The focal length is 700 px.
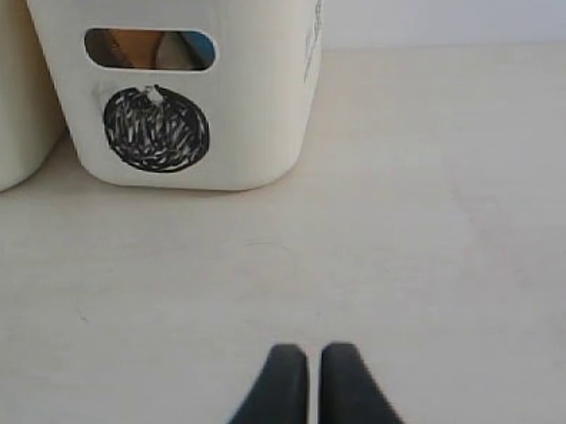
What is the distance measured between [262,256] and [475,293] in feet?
0.415

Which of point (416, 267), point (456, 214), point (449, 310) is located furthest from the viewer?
point (456, 214)

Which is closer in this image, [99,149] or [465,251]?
[465,251]

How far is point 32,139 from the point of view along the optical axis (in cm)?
49.5

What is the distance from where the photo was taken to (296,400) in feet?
0.313

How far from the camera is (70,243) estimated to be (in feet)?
1.464

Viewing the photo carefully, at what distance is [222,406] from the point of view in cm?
33.5

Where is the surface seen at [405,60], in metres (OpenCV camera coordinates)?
(0.113, -0.141, 0.647)

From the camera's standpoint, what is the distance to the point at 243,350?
364 millimetres

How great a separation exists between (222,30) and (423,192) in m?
0.173

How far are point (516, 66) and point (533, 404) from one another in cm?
38.7

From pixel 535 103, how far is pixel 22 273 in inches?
15.99

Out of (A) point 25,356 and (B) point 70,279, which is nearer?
(A) point 25,356

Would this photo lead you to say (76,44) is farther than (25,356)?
Yes

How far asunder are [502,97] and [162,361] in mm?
368

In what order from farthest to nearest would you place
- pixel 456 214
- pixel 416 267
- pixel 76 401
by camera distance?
pixel 456 214
pixel 416 267
pixel 76 401

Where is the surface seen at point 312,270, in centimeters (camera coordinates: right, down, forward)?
(1.7, 3.4, 41.2)

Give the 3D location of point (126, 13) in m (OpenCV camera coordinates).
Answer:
(-0.086, -0.110, 0.397)

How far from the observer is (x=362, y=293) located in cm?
39.3

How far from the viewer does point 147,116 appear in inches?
17.40

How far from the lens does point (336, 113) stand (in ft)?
1.869

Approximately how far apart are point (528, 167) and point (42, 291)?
0.328 metres

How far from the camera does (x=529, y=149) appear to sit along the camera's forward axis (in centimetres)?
51.1
